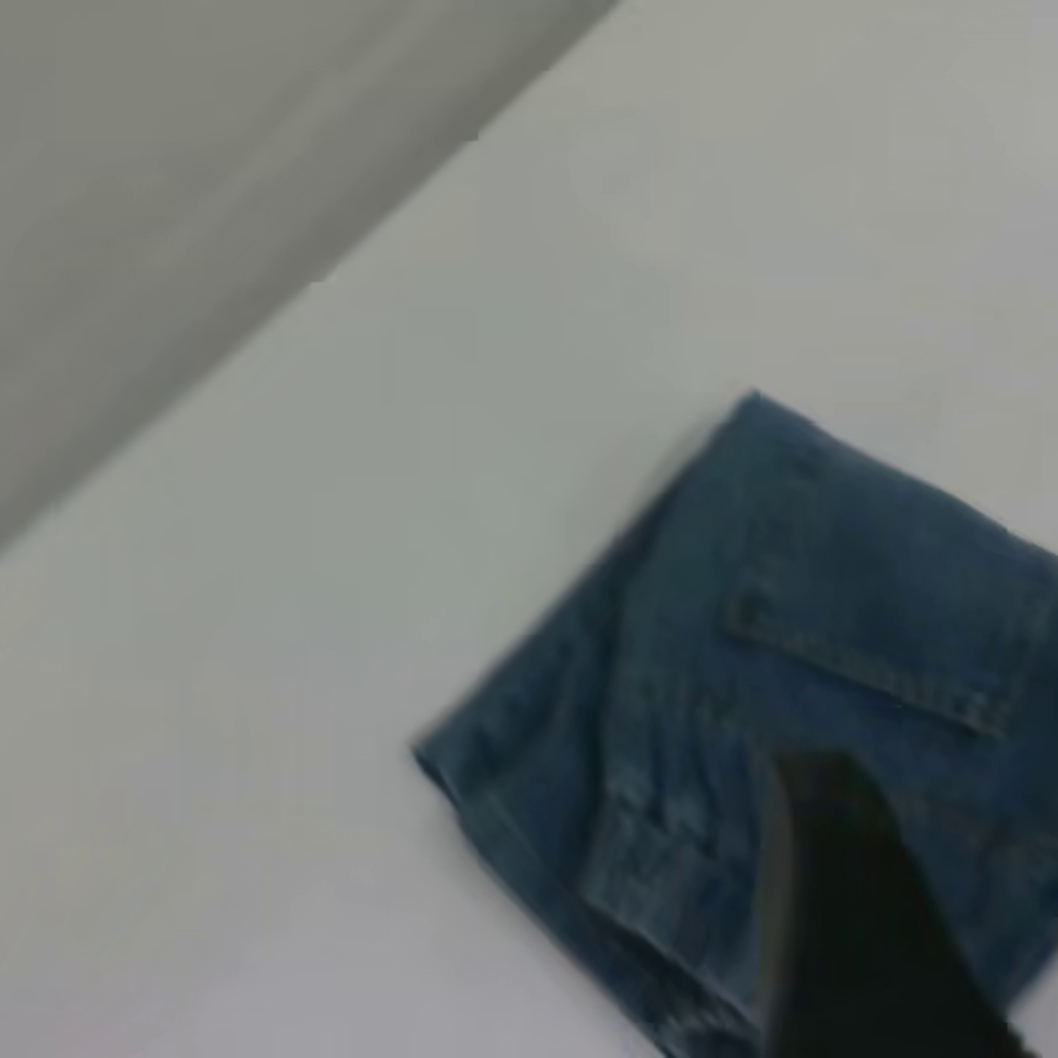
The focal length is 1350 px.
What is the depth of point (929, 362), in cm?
68.8
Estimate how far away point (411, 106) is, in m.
0.848
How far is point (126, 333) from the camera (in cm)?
76.7
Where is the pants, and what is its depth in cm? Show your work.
Position in the image: (832, 640)
Edges: (611, 547), (1047, 962)
Size in the image = √((1047 − 611)² + (962 − 547)²) = 602 px
Real size ≈ 25.0 cm
Depth = focal length × real size / size in the image = 1350 × 25.0 / 602 = 56.1 cm
